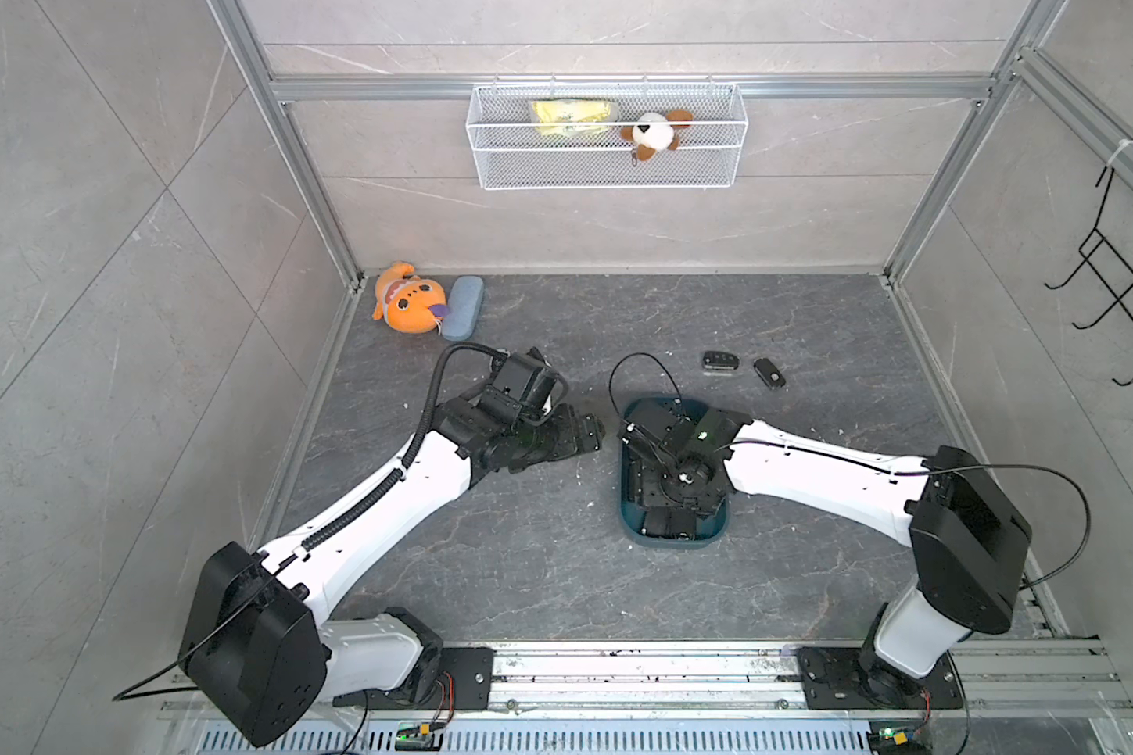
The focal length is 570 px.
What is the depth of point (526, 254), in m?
1.24
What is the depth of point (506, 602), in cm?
81.8
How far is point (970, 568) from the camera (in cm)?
44.0
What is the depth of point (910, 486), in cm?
47.5
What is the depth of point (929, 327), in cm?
119.3
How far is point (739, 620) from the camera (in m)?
0.80
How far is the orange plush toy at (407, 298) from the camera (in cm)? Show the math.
Edges: (376, 291), (438, 304)
Actual size ≈ 12.6 cm
Size in pixels = √((438 − 376)² + (304 − 291)²) = 63 px
Distance from the camera = focal length × actual size / size in pixels = 570 × 12.6 / 63 = 114.0 cm
